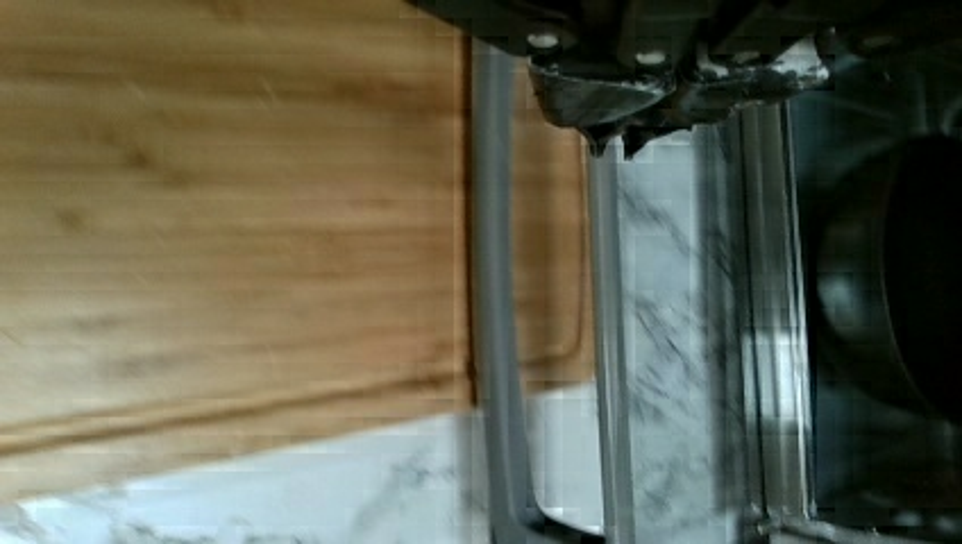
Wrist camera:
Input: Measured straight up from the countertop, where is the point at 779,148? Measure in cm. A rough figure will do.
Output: 5 cm
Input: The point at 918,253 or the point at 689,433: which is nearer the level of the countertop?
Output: the point at 689,433
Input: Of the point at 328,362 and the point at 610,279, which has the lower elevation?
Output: the point at 328,362
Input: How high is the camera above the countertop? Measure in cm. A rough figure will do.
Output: 28 cm
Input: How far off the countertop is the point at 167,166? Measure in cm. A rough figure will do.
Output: 2 cm
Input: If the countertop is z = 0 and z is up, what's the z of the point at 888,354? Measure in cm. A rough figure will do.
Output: 9 cm
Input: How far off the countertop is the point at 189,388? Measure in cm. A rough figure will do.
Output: 2 cm
